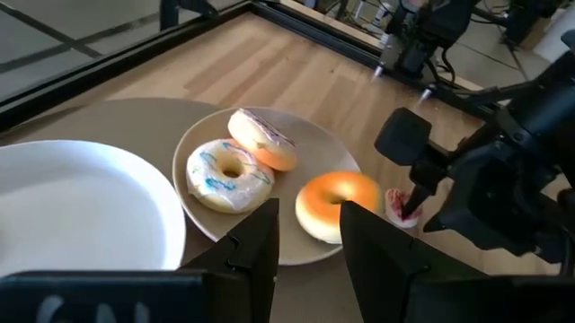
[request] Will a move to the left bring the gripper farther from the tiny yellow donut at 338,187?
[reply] Yes.
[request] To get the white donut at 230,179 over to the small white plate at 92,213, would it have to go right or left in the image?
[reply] Left.
